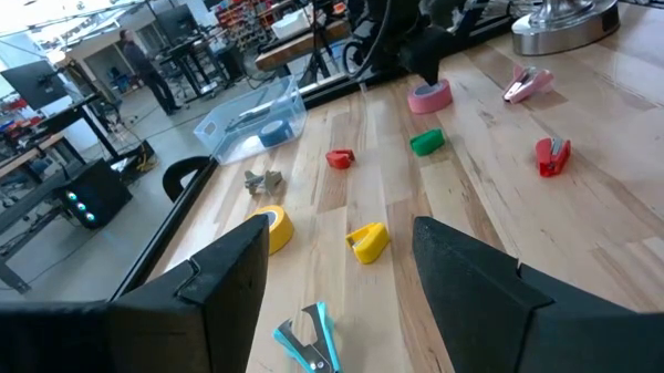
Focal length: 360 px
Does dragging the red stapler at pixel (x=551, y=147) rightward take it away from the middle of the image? yes
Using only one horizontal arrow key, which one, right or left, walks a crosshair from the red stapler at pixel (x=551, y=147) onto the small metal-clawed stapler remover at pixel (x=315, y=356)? left
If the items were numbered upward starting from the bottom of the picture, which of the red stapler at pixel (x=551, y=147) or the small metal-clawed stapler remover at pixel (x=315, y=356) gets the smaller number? the small metal-clawed stapler remover
